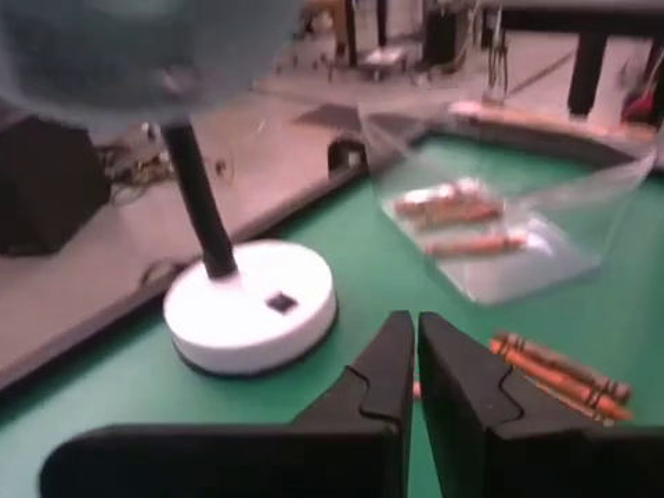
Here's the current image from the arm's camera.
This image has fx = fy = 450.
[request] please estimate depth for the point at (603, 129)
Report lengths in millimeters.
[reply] The depth is 577 mm.
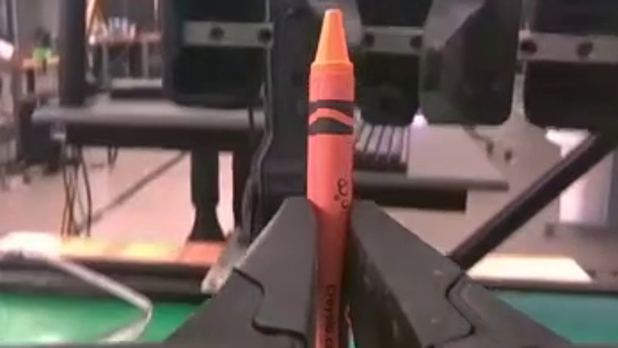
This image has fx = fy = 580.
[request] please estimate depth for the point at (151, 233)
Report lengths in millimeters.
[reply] The depth is 3002 mm.
